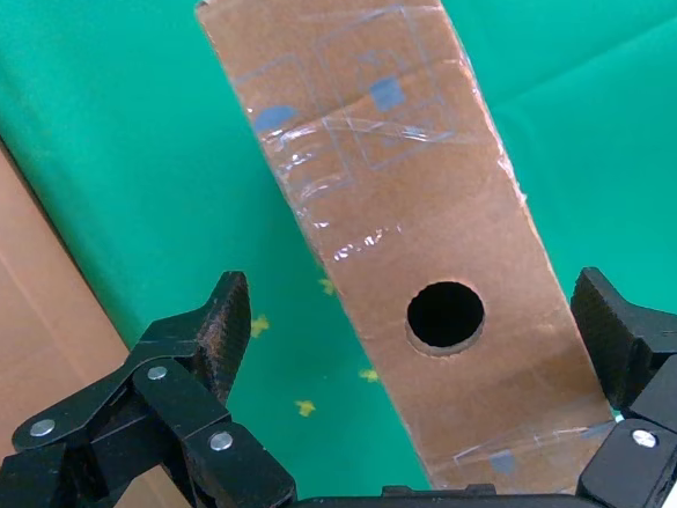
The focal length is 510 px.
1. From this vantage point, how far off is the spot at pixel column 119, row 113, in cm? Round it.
31 centimetres.
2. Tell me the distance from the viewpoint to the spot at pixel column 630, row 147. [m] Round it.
0.32 metres.
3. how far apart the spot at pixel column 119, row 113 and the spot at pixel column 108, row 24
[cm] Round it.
5 centimetres.
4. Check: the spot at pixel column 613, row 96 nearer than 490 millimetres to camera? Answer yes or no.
Yes.
